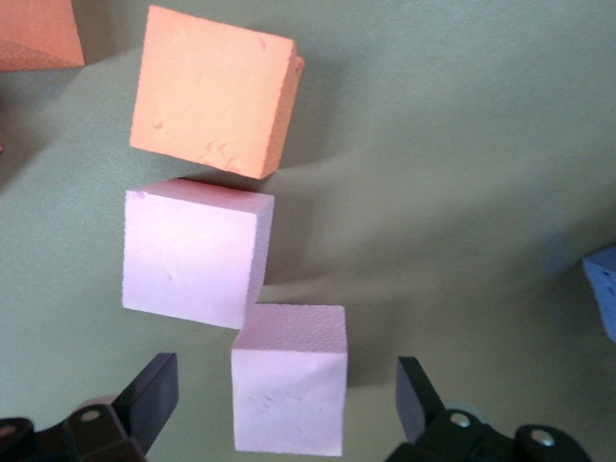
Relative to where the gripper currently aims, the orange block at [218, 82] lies 2.9 centimeters left and 12.7 centimeters up.
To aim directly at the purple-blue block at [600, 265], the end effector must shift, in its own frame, up.
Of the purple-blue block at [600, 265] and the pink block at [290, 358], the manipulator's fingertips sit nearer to the pink block.
